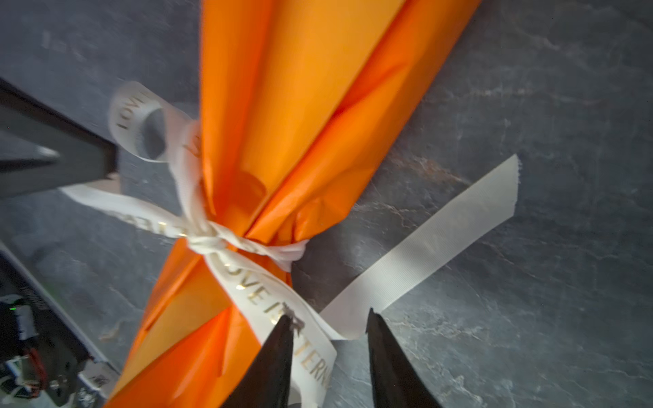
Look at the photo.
distance from camera to the spot at pixel (475, 155) ... 135 millimetres
which farther the spot at pixel (97, 324) vs the cream ribbon at (208, 240) ... the spot at pixel (97, 324)
depth to the spot at pixel (167, 332) ... 114 millimetres
the spot at pixel (261, 254) vs the spot at pixel (449, 92) farther ... the spot at pixel (449, 92)
the cream ribbon at (208, 240)–the spot at pixel (449, 92) distance ... 153 millimetres
distance from camera to the spot at pixel (407, 194) ... 147 millimetres
the spot at pixel (494, 284) z-depth ... 135 millimetres
3D dist the spot at pixel (167, 332) to the spot at pixel (494, 284) ... 179 millimetres
